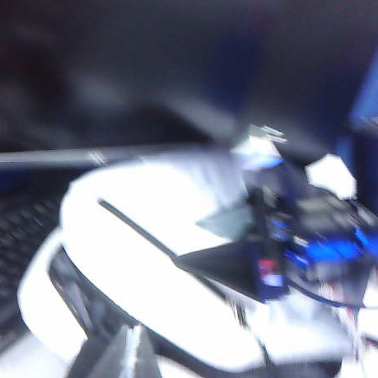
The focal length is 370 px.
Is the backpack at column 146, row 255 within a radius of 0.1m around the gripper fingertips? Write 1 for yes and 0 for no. 0
